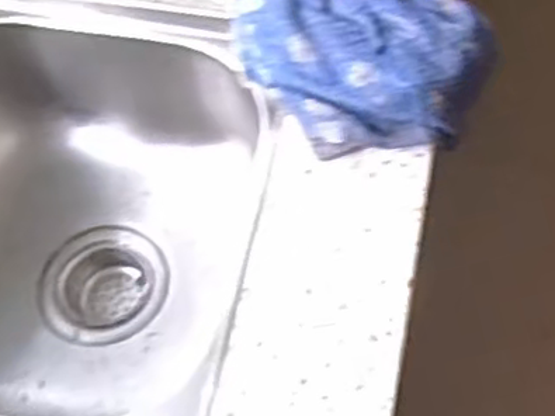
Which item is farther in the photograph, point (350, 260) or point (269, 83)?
point (269, 83)

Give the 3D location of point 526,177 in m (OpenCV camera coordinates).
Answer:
(0.544, -0.067, 1.830)

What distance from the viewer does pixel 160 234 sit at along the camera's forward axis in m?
0.790

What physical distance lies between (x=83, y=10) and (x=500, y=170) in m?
1.303

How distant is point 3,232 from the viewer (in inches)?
31.39

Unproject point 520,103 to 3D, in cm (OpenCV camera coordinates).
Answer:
(53.7, -23.3, 184.7)

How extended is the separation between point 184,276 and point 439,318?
1035 millimetres

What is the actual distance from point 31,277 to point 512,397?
1.079 m

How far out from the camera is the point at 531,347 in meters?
1.606

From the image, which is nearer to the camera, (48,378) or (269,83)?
(269,83)

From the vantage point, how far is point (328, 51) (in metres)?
0.611

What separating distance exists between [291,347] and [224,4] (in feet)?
0.973

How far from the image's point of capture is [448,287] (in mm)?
1731

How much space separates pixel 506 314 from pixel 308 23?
119.7 cm

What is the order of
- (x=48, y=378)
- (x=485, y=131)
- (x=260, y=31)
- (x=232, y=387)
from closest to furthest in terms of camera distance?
(x=232, y=387), (x=260, y=31), (x=48, y=378), (x=485, y=131)

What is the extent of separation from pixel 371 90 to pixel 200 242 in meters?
0.244

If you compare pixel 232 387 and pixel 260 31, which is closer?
pixel 232 387

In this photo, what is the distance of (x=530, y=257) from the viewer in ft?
5.697

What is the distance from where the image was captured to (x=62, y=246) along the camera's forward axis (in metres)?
0.804

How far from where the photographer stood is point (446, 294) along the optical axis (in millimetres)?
1724

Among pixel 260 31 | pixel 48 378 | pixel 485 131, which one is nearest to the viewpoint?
pixel 260 31

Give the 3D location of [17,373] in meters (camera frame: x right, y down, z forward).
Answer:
(-0.211, 0.137, 0.760)

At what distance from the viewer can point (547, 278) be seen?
1.666 meters
